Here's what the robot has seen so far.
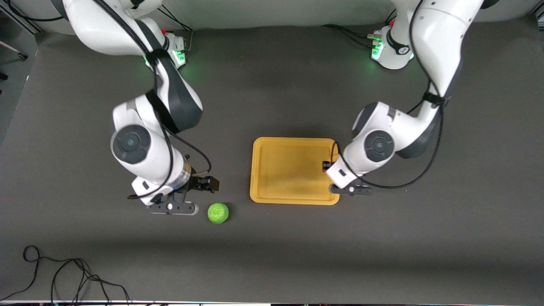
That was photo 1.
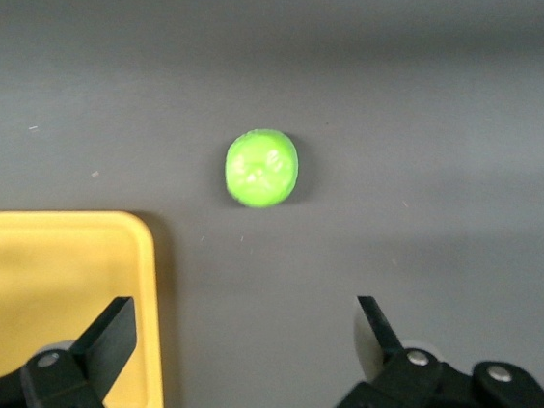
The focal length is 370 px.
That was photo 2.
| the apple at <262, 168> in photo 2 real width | 6 centimeters |
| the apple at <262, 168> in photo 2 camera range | 31 centimeters |
